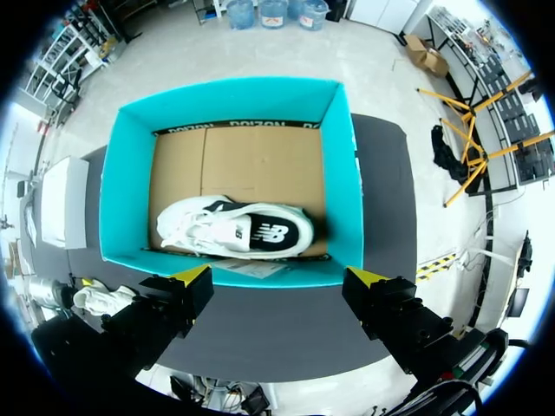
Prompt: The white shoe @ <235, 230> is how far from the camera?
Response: Estimated at 268 millimetres.

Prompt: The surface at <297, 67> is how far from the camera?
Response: Estimated at 1240 millimetres.

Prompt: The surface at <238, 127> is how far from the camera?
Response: Estimated at 365 millimetres.

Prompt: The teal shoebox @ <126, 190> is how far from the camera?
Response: Estimated at 266 millimetres.

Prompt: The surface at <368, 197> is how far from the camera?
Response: Estimated at 363 millimetres.

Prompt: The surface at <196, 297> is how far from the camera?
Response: Estimated at 80 millimetres.

